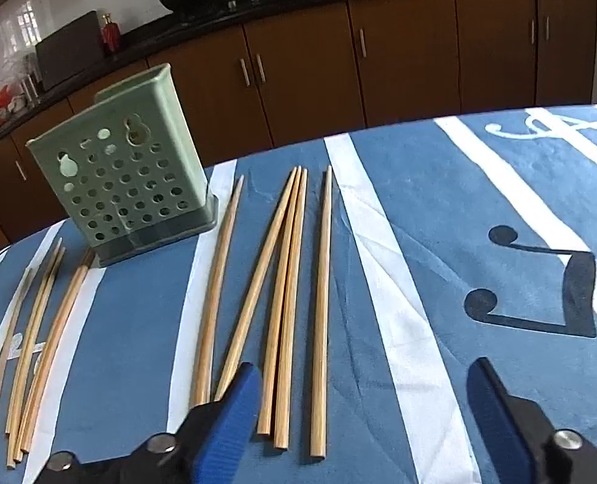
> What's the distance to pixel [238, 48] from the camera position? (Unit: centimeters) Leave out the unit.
126.3
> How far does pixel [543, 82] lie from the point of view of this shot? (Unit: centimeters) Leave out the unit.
134.3
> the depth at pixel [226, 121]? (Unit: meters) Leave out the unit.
1.436
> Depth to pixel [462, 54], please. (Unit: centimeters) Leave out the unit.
129.2
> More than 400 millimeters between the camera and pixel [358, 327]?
no
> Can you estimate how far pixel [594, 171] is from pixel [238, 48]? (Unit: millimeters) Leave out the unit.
1282
